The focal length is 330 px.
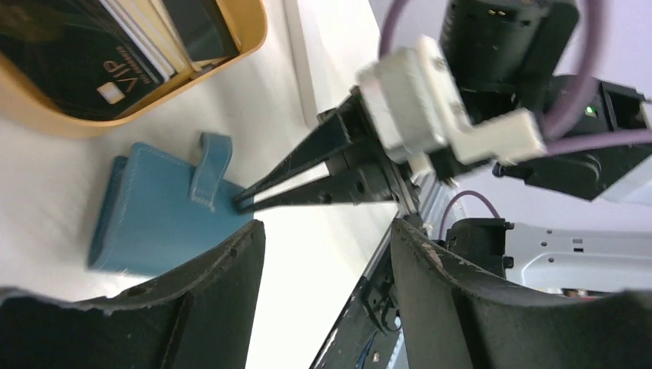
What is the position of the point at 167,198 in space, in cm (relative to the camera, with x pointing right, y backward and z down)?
(-10.3, -20.8, 0.8)

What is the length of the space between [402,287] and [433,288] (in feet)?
0.12

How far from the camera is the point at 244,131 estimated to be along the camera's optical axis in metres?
0.29

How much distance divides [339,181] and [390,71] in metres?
0.08

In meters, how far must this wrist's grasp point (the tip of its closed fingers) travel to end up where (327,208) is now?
0.22

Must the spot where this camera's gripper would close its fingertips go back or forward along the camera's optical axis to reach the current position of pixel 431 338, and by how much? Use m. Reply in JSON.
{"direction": "back", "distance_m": 0.060}

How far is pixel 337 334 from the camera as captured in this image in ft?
1.16

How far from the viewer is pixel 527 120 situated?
117 millimetres

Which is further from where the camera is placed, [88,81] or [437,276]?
[88,81]

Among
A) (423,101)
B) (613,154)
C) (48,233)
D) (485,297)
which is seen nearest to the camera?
(485,297)

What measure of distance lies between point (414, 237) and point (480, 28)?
13.1 cm

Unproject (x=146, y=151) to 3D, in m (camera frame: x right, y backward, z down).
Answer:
(-0.113, -0.201, -0.021)

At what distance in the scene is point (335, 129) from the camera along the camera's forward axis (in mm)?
186

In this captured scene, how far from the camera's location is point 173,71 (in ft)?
0.75

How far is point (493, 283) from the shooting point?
7.9 centimetres

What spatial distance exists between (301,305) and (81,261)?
0.621ft

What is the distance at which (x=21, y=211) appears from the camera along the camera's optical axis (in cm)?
17.1

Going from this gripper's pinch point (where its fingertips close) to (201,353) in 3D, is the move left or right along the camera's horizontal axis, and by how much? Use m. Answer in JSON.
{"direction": "left", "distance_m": 0.028}

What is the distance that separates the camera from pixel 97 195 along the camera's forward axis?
0.648ft

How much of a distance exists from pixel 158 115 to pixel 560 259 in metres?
0.39

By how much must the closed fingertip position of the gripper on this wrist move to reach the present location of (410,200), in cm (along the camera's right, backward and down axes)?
(4.7, -4.2, -1.0)

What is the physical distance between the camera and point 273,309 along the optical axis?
29.3 cm

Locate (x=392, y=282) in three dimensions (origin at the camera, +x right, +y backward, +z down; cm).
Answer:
(8.1, -43.9, 12.8)

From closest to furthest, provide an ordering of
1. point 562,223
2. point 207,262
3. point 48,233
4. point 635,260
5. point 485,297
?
1. point 485,297
2. point 207,262
3. point 48,233
4. point 635,260
5. point 562,223

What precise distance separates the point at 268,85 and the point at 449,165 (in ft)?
0.78

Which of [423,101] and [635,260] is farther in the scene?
[635,260]

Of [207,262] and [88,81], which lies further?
[88,81]
